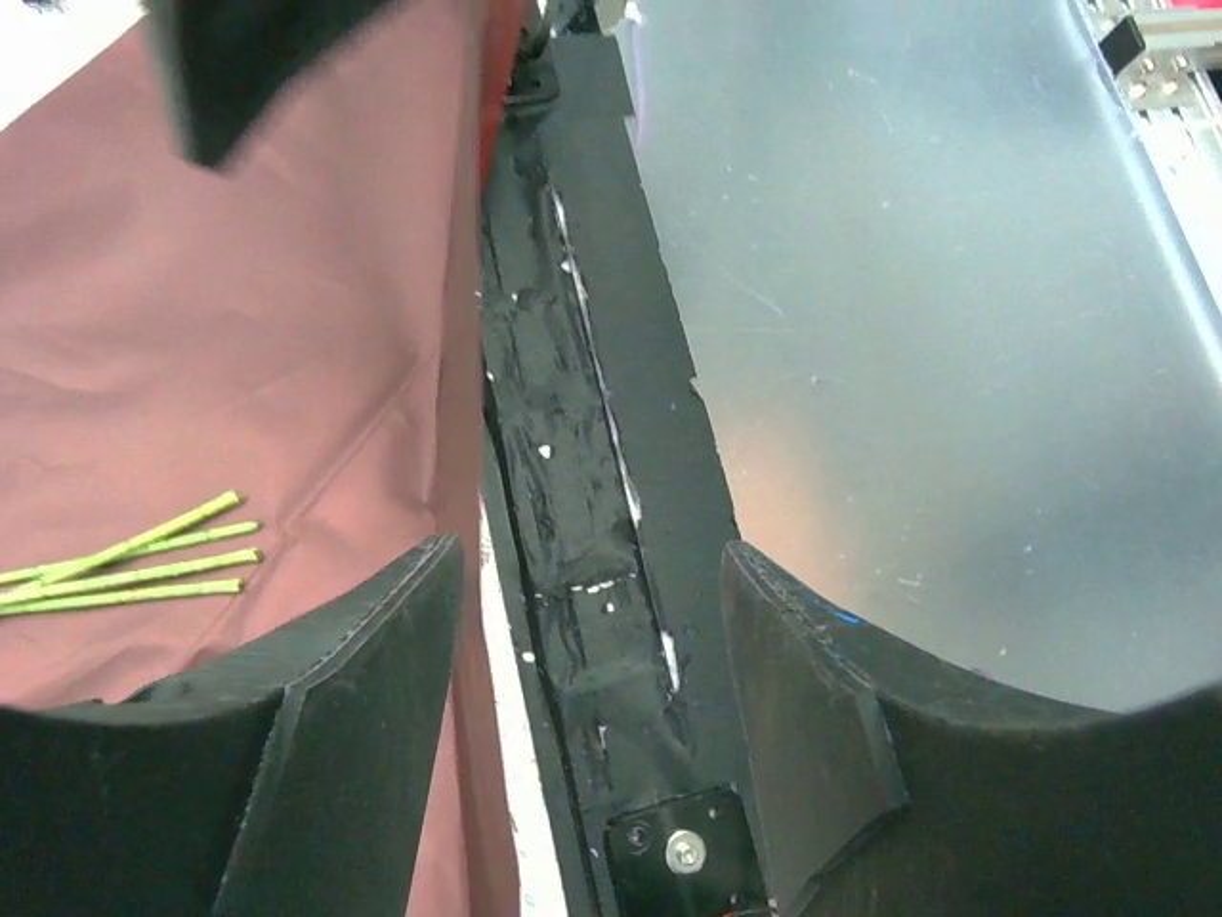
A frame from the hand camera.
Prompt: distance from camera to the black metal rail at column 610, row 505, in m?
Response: Depth: 0.403 m.

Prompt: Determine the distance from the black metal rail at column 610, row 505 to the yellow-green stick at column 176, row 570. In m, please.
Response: They're about 0.215 m apart.

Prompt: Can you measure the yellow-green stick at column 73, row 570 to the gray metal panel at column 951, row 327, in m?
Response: Roughly 0.500 m in a straight line.

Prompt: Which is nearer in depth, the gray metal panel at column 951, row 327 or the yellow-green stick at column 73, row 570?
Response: The yellow-green stick.

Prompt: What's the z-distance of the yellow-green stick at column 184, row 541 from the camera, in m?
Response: Close to 0.361 m.

